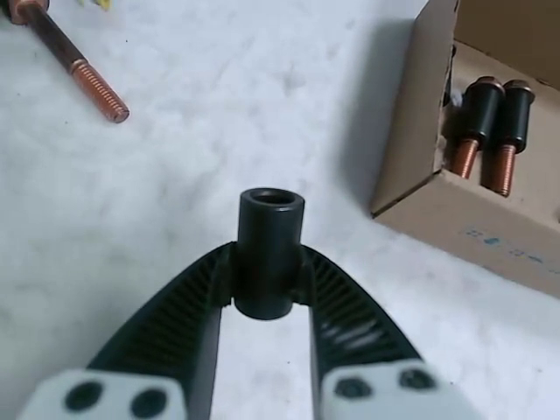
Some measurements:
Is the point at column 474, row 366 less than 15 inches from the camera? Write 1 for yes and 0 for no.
1
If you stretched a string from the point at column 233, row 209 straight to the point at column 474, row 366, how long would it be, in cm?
12.3 centimeters.
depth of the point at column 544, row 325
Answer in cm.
18.5 centimeters.
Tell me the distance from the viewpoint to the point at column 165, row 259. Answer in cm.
16.0 centimeters.
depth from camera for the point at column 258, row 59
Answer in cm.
21.2 centimeters.
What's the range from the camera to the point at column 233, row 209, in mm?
175 millimeters.
